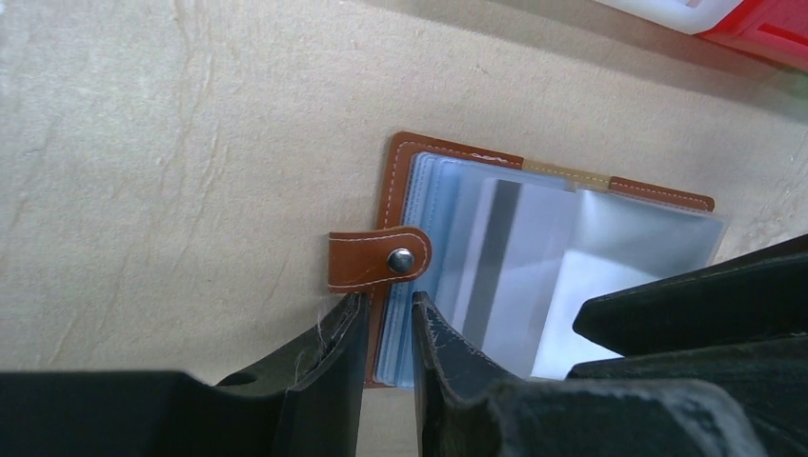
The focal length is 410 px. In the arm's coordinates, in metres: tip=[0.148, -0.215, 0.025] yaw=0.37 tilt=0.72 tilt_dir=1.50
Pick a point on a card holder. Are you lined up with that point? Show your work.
Card holder: pixel (450, 180)
Going straight down, the gripper lands at: (382, 295)
Gap right in the picture: about 0.026 m
Gap up in the picture: about 0.042 m
Picture right, in the arm's axes = (cos(yaw), sin(yaw)) = (cos(0.37), sin(0.37)) = (0.932, 0.362)
Picture up, in the arm's axes = (-sin(yaw), cos(yaw)) = (-0.362, 0.932)
Move = gap right * picture right + gap up * picture up = 0.026 * (0.932, 0.362) + 0.042 * (-0.362, 0.932) = (0.009, 0.049) m
New position = tip + move = (0.148, -0.215) + (0.009, 0.049) = (0.157, -0.166) m
Length of the move = sqrt(0.009^2 + 0.049^2) = 0.050 m
Lined up (within 0.02 m)? 0.050 >= 0.02, so no
